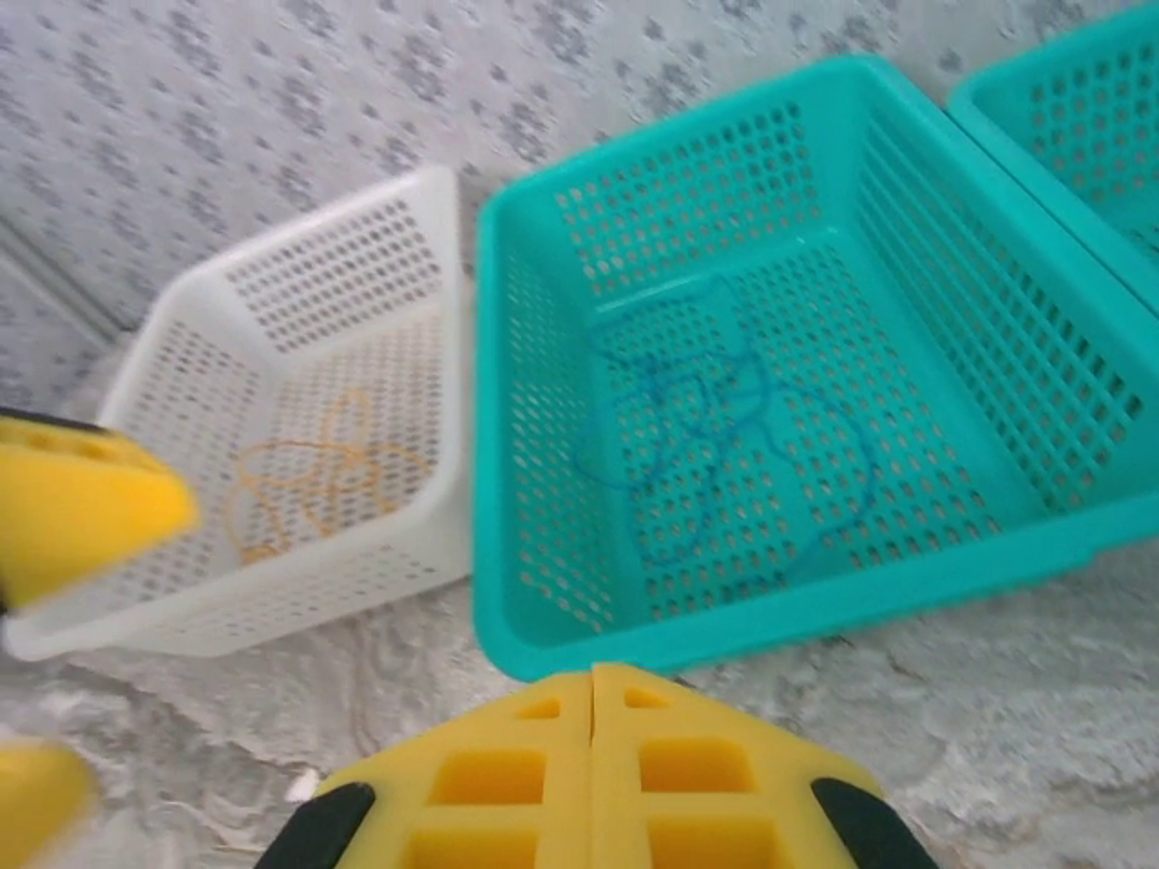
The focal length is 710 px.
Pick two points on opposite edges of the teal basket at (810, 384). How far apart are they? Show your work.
Actual span ≈ 25.9 cm
Opposite edges: (479, 436), (1111, 276)
Apparent span = √((1111 - 479)² + (436 - 276)²) = 652 px
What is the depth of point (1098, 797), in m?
0.251
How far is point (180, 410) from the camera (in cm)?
51.4
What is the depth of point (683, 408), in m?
0.431
